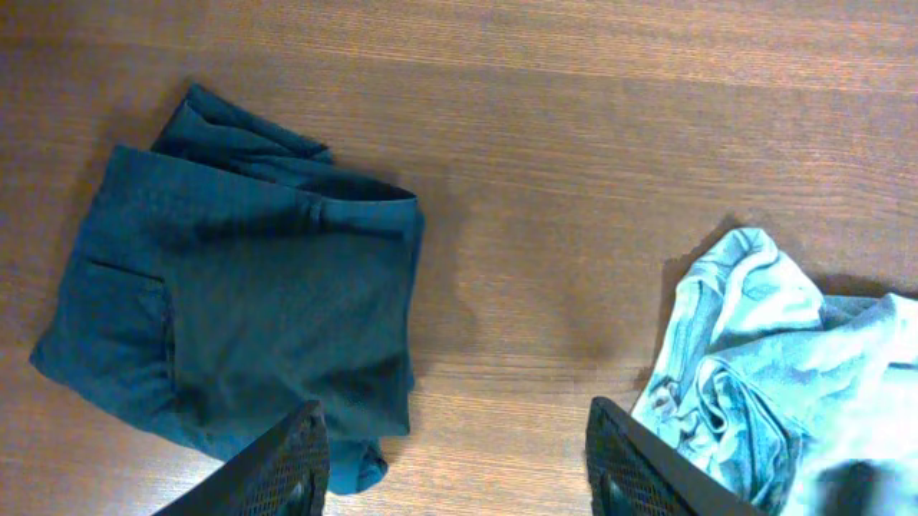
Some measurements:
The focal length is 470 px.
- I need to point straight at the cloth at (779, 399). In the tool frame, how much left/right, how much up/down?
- The alignment correction needed for the cloth at (779, 399) in gripper coordinates is 25.6 centimeters right and 19.1 centimeters down.
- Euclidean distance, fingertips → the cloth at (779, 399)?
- The fingertips are 38.3 centimeters from the cloth at (779, 399).
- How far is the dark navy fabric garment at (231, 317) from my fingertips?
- The dark navy fabric garment at (231, 317) is 27.2 centimeters away.
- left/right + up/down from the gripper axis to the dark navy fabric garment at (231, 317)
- To line the gripper up with the dark navy fabric garment at (231, 317) in its own frame, it should move 15.7 centimeters left and 10.4 centimeters down.
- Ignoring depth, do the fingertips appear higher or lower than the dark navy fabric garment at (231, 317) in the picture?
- In the picture, the fingertips appear lower than the dark navy fabric garment at (231, 317).
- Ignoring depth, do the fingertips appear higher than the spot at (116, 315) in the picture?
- No.
